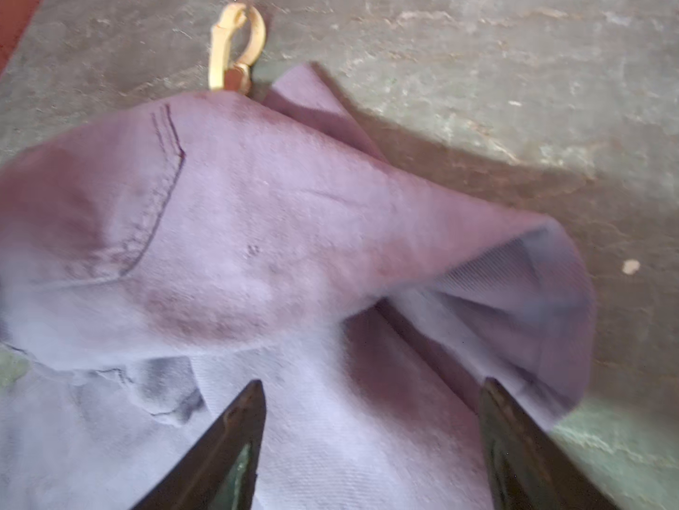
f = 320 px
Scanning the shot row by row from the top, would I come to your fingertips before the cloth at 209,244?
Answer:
no
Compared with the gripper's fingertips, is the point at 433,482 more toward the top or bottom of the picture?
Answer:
bottom
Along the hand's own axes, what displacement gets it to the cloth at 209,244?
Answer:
7.5 cm to the left / 0.9 cm up / 7.0 cm forward
